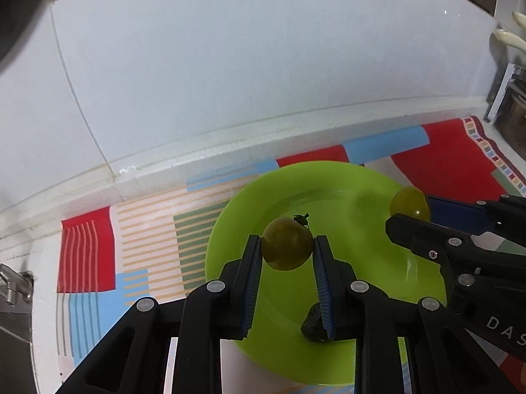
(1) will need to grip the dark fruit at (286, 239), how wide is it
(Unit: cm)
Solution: about 2.5 cm
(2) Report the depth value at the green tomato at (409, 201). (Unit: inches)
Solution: about 5.2 in
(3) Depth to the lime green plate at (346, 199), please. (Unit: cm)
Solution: about 23.9 cm
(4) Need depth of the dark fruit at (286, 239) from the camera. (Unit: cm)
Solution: about 10.7 cm
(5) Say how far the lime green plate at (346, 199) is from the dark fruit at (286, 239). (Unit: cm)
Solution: about 14.6 cm
